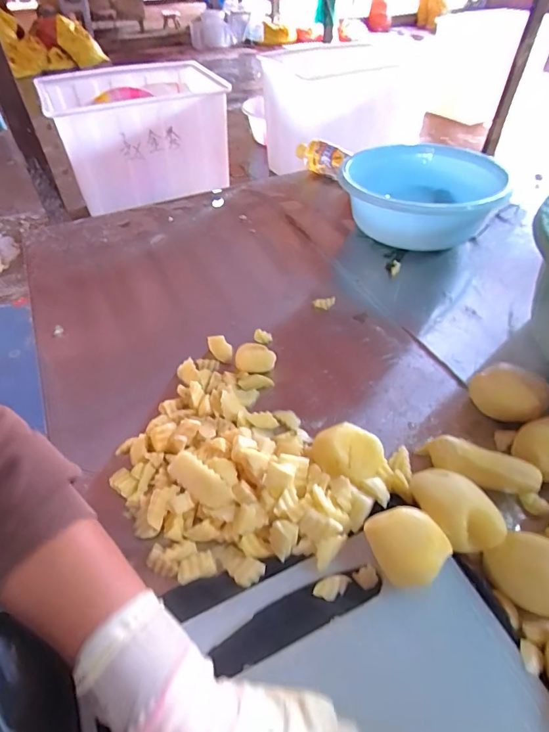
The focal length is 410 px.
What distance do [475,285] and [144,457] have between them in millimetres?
520

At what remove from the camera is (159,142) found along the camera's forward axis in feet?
6.00

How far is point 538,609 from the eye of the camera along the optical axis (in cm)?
31.6

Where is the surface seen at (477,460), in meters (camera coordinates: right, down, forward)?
(0.188, 0.088, 0.382)

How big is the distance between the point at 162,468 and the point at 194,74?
222.5 centimetres

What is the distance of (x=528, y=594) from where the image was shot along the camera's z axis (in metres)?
0.32

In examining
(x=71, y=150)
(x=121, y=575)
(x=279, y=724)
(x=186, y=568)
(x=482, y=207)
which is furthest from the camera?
(x=71, y=150)

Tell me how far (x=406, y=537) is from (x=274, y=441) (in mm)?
161

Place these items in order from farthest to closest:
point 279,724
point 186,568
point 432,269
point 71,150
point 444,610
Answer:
point 71,150 > point 432,269 > point 186,568 > point 444,610 > point 279,724

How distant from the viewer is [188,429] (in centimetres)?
42.4

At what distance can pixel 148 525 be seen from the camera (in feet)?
1.22

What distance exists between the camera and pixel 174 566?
0.35 metres

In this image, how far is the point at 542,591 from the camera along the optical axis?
1.005 feet

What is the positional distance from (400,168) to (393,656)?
28.64 inches

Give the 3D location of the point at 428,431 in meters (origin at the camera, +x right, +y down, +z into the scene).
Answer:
(0.170, 0.072, 0.455)

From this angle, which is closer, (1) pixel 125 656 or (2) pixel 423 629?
(1) pixel 125 656

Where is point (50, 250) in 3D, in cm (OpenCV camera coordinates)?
(-40.2, -20.8, 74.0)

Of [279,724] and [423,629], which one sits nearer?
[279,724]

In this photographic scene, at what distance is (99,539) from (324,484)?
193 mm

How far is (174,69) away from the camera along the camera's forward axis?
2009 mm

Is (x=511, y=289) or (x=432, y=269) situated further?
(x=432, y=269)

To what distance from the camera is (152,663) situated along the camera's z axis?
242 millimetres

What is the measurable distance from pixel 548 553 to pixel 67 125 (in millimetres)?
2073
